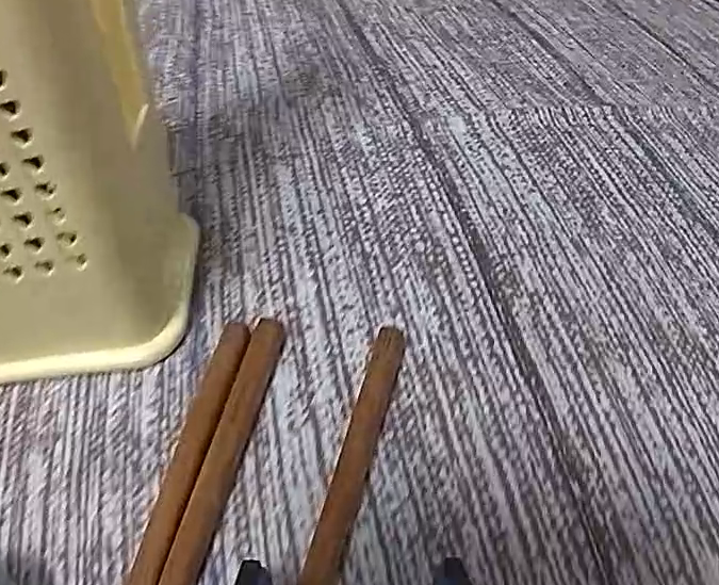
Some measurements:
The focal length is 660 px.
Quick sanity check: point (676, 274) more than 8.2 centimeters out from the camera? Yes.
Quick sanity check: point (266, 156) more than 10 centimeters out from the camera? Yes.
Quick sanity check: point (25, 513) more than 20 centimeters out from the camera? No.
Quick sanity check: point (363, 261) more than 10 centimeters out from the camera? Yes.
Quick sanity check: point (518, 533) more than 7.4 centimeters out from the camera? Yes.
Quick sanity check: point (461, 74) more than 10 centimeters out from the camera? Yes.
